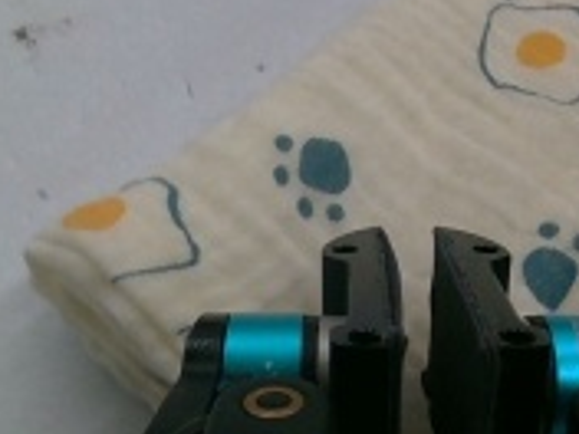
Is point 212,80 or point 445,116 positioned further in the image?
point 212,80

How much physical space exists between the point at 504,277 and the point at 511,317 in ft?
0.045

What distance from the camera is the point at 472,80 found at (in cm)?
13.0

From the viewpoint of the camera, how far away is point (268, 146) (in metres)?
0.116

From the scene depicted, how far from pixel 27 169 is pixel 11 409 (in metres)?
0.049

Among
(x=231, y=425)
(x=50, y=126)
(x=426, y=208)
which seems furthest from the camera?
(x=50, y=126)

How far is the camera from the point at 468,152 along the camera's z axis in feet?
0.386

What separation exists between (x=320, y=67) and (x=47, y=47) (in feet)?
0.221

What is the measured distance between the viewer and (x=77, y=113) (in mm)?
153

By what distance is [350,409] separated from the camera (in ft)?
0.249

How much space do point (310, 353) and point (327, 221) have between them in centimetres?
3.3

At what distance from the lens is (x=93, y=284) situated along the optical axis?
0.110 m

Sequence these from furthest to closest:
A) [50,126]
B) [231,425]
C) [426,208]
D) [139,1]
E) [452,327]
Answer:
[139,1] > [50,126] > [426,208] > [452,327] > [231,425]

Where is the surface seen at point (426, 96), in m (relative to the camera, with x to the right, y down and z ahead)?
(0.024, -0.021, 0.126)

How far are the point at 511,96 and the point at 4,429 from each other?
4.04 inches

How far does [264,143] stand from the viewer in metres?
0.116

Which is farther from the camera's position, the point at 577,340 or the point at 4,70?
the point at 4,70

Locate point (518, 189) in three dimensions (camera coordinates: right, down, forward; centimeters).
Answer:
(3.7, -0.5, 11.4)

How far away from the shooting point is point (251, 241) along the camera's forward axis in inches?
4.04

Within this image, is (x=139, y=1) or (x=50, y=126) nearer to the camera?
(x=50, y=126)

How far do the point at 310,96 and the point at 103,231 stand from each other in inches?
1.64

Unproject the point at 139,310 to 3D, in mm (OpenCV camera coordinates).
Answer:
(-21, 13, 101)

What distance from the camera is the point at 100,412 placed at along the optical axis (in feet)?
0.387
